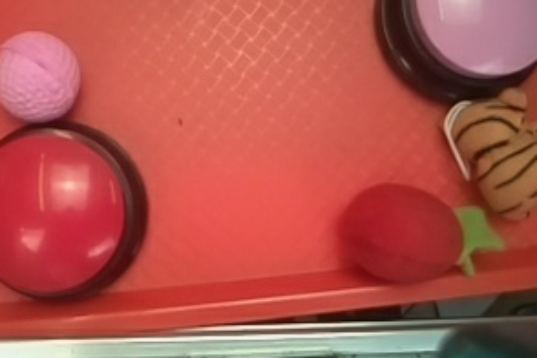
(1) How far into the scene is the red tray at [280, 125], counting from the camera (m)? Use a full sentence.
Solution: The z-distance from the camera to the red tray at [280, 125] is 0.297 m.
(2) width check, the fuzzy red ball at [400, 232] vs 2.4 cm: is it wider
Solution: Yes
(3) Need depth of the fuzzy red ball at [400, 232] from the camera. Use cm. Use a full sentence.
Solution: The estimated depth of the fuzzy red ball at [400, 232] from the camera is 27.2 cm.
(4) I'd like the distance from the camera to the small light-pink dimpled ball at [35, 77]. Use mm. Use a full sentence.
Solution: The camera is separated from the small light-pink dimpled ball at [35, 77] by 266 mm.
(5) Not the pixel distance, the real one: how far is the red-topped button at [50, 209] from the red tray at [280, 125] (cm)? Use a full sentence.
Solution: The estimated distance from the red tray at [280, 125] to the red-topped button at [50, 209] is 11.7 cm.
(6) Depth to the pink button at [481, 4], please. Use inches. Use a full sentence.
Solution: In camera coordinates, the pink button at [481, 4] has a depth of 10.6 in.
